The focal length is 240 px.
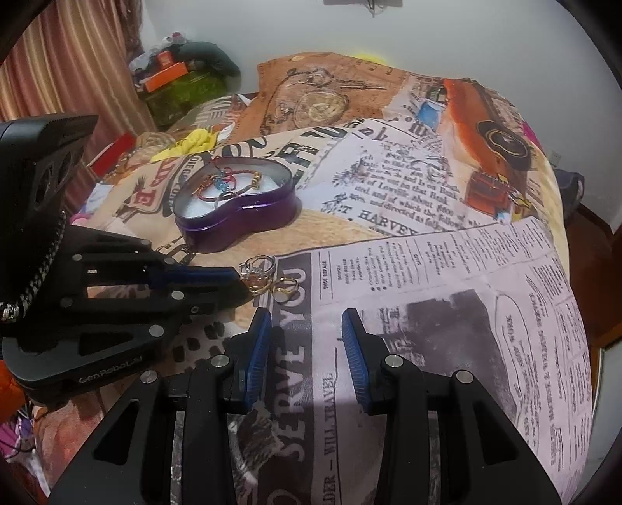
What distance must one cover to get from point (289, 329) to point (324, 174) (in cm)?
15.9

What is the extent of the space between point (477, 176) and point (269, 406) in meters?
0.275

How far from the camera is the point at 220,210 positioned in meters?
0.161

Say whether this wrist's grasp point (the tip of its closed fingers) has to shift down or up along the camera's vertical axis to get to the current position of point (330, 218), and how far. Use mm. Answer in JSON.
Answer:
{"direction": "up", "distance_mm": 67}

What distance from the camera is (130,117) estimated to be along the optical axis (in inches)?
47.21

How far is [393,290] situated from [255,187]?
131 mm

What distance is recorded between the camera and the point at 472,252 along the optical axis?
150 mm

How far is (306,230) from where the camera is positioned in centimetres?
18.5

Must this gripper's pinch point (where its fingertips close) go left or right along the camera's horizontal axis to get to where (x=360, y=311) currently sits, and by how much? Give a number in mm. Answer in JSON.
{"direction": "right", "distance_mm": 33}

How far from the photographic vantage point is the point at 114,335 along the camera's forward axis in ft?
0.244

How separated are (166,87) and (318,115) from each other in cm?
130.5

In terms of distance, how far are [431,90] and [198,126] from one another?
89.5 cm

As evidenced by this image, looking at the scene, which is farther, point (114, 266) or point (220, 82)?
point (220, 82)

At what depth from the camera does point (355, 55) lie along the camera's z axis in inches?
37.14

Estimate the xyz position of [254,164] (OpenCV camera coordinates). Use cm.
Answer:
(-4.6, -8.6, 21.1)

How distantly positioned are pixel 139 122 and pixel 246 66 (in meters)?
0.891

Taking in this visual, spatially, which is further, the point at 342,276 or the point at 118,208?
the point at 118,208

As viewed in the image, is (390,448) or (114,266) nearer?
(390,448)

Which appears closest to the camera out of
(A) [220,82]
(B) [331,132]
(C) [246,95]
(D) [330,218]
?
(D) [330,218]

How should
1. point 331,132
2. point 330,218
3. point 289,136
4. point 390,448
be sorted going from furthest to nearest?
point 289,136
point 331,132
point 330,218
point 390,448

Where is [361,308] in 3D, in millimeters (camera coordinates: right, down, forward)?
(35, 30, 138)

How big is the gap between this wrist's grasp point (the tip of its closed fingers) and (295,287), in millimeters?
31

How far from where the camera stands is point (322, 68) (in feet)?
1.503

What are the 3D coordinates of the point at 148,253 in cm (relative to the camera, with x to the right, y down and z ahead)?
(-9.9, -0.2, 13.0)

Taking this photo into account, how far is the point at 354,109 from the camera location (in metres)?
0.403

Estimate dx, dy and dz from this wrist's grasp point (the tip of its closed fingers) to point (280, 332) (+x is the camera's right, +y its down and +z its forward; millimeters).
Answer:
(-14, 7, 3)

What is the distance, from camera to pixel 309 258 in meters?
0.168
